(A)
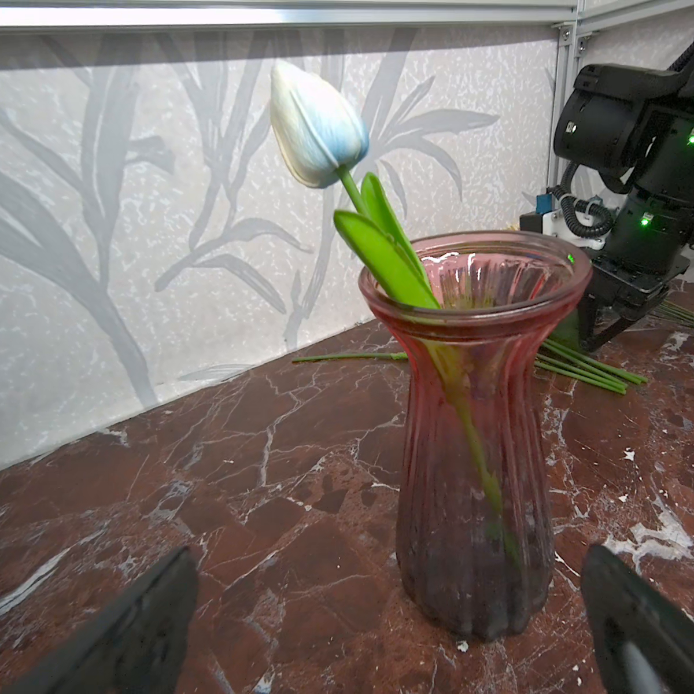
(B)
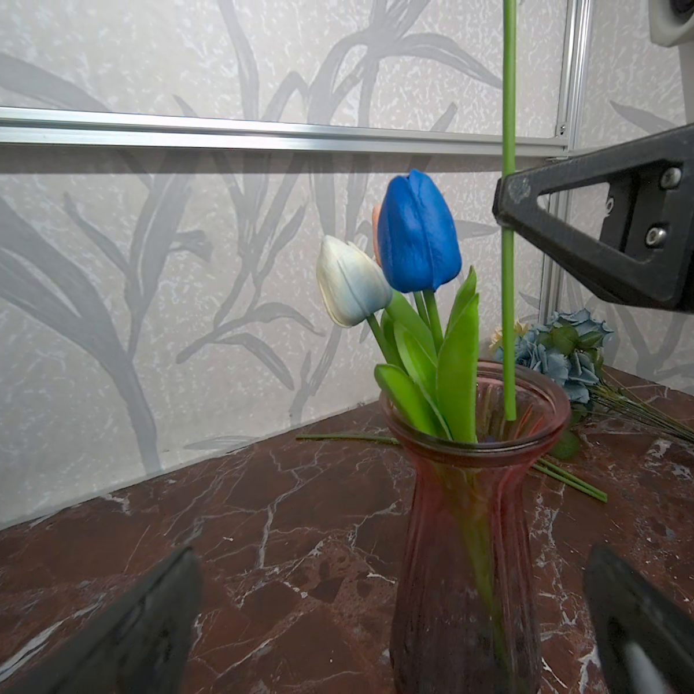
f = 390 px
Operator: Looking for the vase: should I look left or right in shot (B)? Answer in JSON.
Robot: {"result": "right"}
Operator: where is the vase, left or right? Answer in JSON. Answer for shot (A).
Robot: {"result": "right"}
